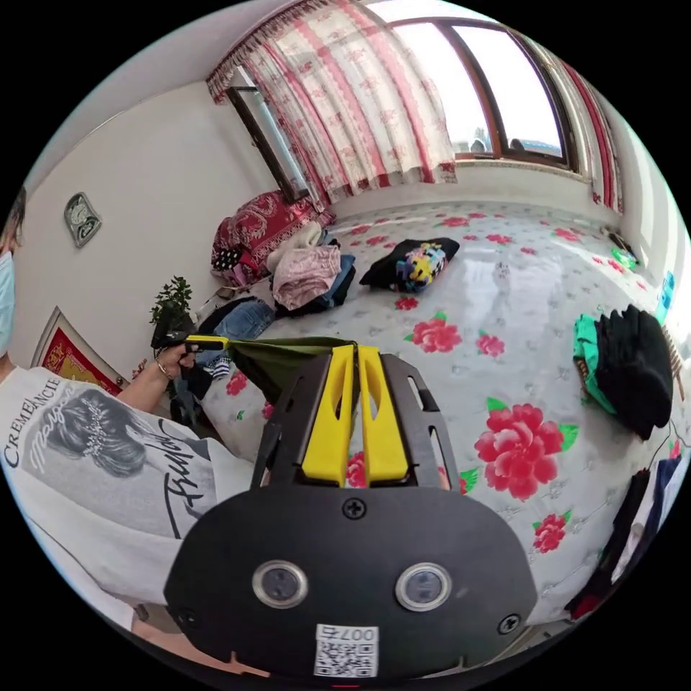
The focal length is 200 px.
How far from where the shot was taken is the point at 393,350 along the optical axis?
66.1cm

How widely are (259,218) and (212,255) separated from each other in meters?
0.695

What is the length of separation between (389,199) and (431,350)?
1.918m

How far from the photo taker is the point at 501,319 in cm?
57.8

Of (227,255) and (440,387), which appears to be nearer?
(440,387)

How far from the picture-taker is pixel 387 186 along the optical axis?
156.3 centimetres

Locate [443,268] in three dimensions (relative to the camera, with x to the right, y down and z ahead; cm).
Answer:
(46.0, -40.8, 85.6)

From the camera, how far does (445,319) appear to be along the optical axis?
669mm

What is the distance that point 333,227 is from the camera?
6.853 ft

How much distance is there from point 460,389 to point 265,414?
0.618 metres

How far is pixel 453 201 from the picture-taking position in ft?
4.669

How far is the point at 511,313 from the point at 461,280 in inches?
11.16

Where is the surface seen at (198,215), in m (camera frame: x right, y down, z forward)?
(-1.616, -1.504, 1.533)

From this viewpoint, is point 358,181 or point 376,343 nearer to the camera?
point 376,343

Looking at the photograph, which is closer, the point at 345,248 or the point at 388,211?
the point at 345,248

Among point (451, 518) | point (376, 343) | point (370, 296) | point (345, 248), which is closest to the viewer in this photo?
point (451, 518)

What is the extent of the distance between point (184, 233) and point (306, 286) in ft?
6.368

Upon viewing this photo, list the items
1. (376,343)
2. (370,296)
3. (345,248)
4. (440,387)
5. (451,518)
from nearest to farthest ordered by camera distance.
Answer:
(451,518) → (440,387) → (376,343) → (370,296) → (345,248)

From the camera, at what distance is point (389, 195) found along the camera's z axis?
1.652m

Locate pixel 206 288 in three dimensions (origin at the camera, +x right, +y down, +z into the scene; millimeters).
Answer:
(-1584, -737, 1905)

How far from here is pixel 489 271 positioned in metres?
0.754

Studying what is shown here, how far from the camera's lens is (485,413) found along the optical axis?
42.5cm

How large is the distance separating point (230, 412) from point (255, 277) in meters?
1.467
